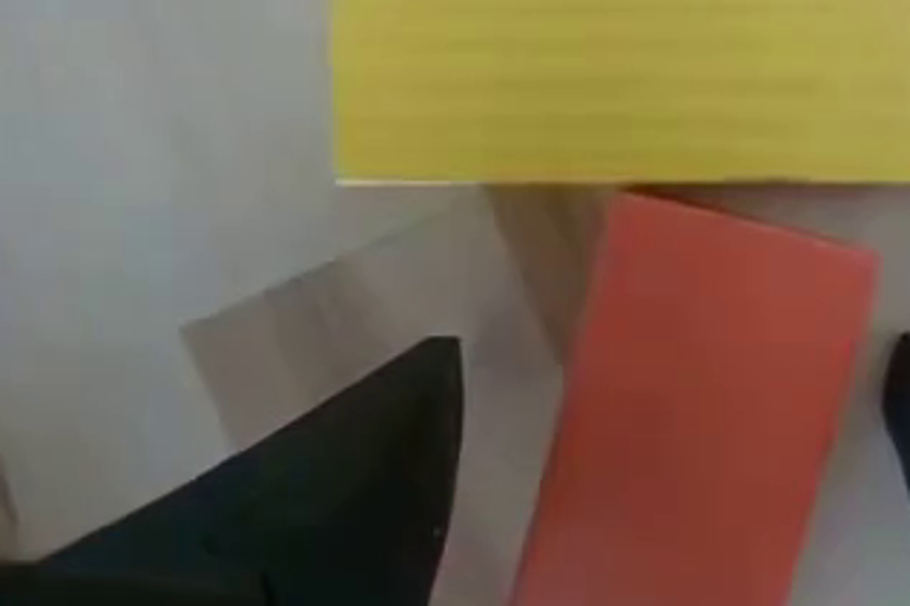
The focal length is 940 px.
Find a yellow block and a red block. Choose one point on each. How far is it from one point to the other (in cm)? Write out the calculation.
Yellow block: at (664, 70), depth ≈ 8.9 cm
Red block: at (721, 328), depth ≈ 8.6 cm
Offset across the image ≈ 2.5 cm
Depth offset = 8.9 − 8.6 = 0.3 cm
Straight-line distance = √(offset across the image² + depth offset²) = √(2.5² + 0.3²) = 2.5 cm
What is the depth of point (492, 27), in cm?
9.0
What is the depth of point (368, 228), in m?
0.106
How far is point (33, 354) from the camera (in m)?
0.110
